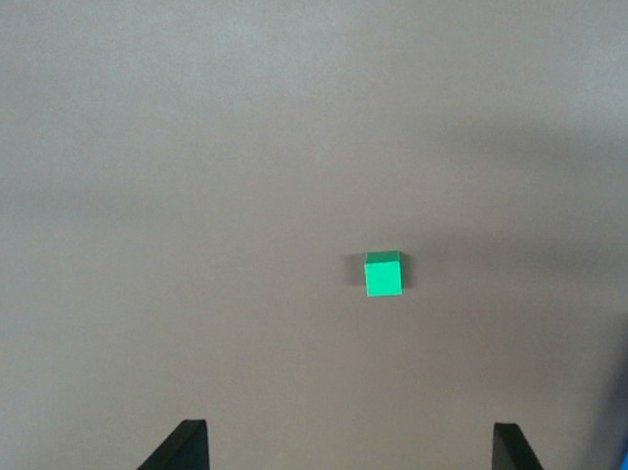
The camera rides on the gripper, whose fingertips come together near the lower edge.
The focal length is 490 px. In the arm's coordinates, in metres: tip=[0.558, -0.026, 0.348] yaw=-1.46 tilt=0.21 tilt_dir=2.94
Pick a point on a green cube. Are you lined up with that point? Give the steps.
Green cube: at (382, 266)
Going straight down, the gripper lands at: (392, 234)
Error right in the image ~ -0.009 m
Error up in the image ~ -0.025 m
Image right, in the arm's axes = (cos(yaw), sin(yaw)) = (cos(-1.46), sin(-1.46)) = (0.111, -0.994)
Image up, in the arm's axes = (-sin(yaw), cos(yaw)) = (0.994, 0.111)
Move = error right * image right + error up * image up = -0.009 * (0.111, -0.994) + (-0.025) * (0.994, 0.111) = (-0.026, 0.006) m
Target = tip + move = (0.558, -0.026) + (-0.026, 0.006) = (0.532, -0.020) m
Length of the move = sqrt((-0.026)**2 + 0.006**2) = 0.027 m
Lined up (within 0.02 m)? 0.027 >= 0.02, so no
